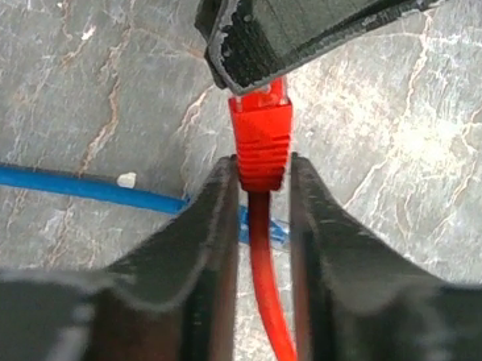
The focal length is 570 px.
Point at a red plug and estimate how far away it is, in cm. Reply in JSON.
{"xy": [262, 108], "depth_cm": 12.2}
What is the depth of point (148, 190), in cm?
21.1
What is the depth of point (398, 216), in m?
0.232
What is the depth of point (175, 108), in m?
0.213
